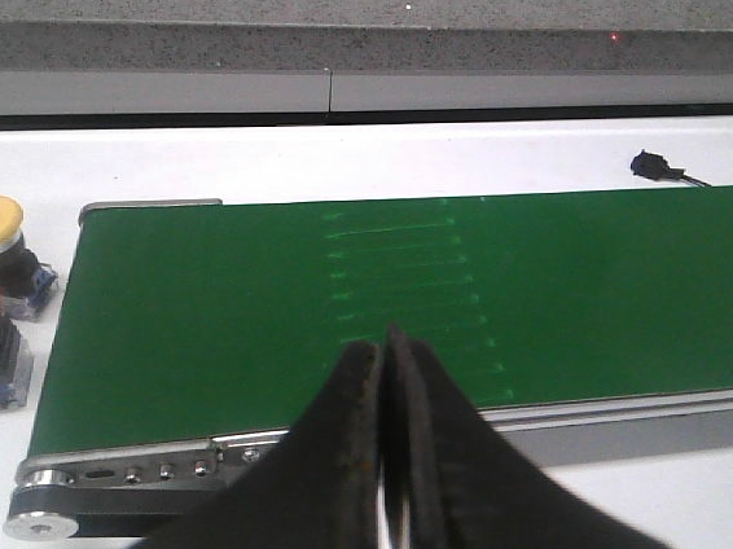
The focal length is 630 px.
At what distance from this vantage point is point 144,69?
492mm

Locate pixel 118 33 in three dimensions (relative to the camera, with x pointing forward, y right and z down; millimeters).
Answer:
(464, -182, -177)

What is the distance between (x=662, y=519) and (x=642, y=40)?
0.380 metres

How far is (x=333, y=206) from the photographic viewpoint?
38.7cm

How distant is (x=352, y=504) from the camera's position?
0.068m

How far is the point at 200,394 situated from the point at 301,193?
0.228 meters

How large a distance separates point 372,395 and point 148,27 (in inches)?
17.63

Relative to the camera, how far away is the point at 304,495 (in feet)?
0.225

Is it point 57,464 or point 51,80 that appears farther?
point 51,80

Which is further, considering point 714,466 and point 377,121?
point 377,121

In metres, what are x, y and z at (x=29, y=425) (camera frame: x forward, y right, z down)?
(0.359, -0.183, 0.082)

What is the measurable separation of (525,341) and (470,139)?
27.2 cm

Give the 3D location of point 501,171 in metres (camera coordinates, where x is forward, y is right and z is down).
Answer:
(0.530, 0.114, -0.087)

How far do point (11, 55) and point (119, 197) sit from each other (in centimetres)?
13.0

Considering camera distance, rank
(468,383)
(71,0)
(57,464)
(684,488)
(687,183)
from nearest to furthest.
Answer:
(57,464), (468,383), (684,488), (71,0), (687,183)

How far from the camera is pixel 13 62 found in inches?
18.68

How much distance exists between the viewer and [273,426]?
0.961ft

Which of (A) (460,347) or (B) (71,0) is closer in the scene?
(A) (460,347)

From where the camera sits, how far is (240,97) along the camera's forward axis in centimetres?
53.1

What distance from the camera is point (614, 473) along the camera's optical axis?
362 mm

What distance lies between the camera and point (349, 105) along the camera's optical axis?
1.811 feet

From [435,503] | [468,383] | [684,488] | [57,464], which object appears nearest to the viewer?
[435,503]

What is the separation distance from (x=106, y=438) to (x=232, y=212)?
5.75 inches
